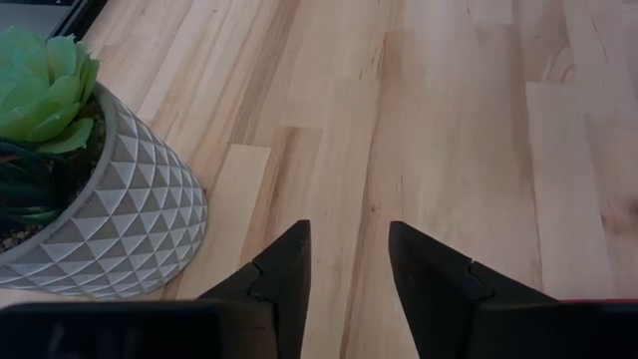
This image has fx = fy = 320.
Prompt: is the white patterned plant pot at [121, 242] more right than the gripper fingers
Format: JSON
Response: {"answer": false}

